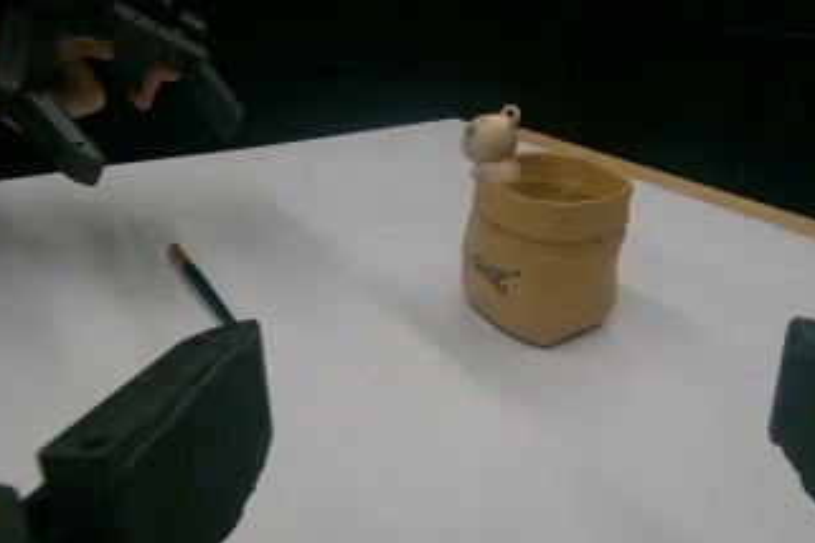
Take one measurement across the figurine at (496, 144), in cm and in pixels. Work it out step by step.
True span ~ 2.5 cm
Edges: (463, 144), (516, 144)
Span in pixels = 516 - 463 = 53 px
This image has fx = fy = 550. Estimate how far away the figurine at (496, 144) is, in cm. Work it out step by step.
Distance = focal length * true span / span in pixels = 550 * 2.5 / 53 = 25.9 cm
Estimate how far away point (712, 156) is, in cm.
152.6
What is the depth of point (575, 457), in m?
0.214
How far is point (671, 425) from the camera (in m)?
0.231
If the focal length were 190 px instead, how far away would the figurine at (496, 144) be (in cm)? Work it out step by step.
Distance = focal length * true span / span in pixels = 190 * 2.5 / 53 = 9.0 cm
